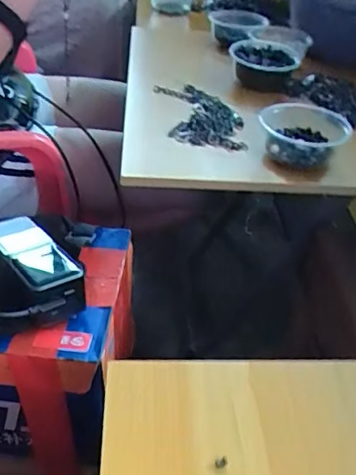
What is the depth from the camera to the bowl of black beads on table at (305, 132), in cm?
63.8
